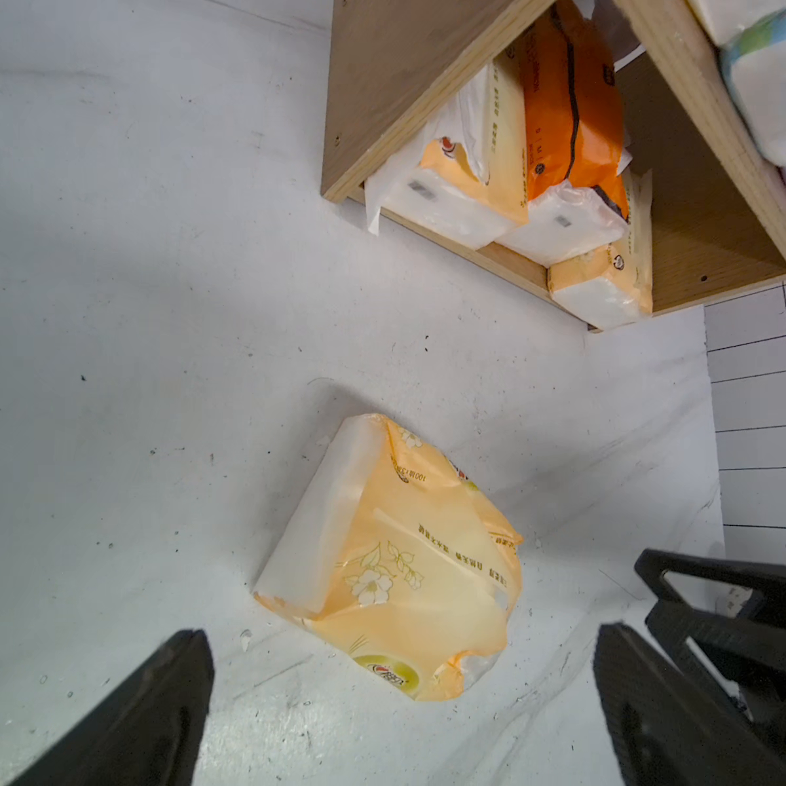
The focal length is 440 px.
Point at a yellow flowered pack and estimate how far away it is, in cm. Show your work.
Position in the image: (393, 568)
Edge pixels: (349, 654), (462, 473)
Span in pixels = √((462 − 349)² + (654 − 473)²) = 213 px
True span ≈ 8.9 cm
Depth = focal length × true span / span in pixels = 440 × 8.9 / 213 = 18.4 cm
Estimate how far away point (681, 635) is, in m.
0.216
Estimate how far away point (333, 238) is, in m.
0.260
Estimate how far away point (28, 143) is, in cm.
17.1
